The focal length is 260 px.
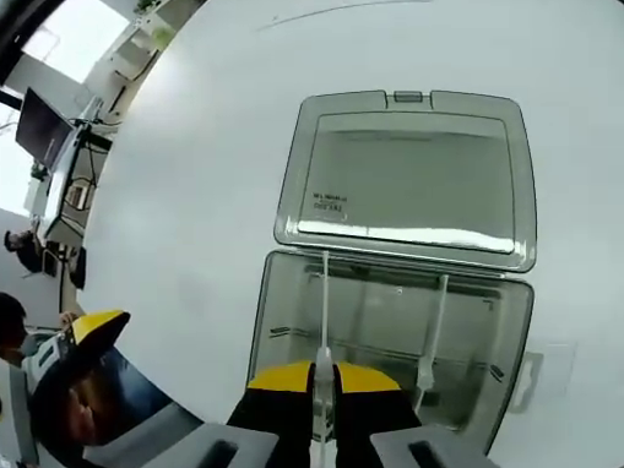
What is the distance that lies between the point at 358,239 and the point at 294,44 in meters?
0.306

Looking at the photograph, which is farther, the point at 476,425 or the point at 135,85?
the point at 135,85

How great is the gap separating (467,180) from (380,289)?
9.5 cm

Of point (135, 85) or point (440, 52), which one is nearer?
point (440, 52)

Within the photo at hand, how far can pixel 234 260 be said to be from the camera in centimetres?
23.6

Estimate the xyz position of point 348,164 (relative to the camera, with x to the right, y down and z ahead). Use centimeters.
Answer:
(2.4, -4.6, 16.7)

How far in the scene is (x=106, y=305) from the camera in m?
0.345

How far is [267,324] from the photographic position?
165mm

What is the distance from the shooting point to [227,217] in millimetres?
253

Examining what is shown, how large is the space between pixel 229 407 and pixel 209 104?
0.391 m

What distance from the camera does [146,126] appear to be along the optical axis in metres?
0.423

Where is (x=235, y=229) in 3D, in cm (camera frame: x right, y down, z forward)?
(-7.4, -0.5, 24.4)

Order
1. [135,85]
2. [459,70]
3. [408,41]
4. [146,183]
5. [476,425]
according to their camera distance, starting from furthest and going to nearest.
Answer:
[135,85] > [146,183] > [408,41] > [459,70] > [476,425]

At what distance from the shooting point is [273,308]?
170mm

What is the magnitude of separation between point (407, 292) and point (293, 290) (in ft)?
0.277

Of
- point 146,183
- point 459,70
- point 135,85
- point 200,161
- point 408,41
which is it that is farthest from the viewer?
point 135,85

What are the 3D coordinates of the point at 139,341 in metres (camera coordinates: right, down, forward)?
(-0.244, 0.147, 0.281)

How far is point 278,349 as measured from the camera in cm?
18.1

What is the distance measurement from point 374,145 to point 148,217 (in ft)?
1.062

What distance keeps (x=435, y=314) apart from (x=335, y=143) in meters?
0.138

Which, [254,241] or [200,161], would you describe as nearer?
[254,241]

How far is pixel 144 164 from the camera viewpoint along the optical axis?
37.6cm

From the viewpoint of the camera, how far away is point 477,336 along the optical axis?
14.0 cm
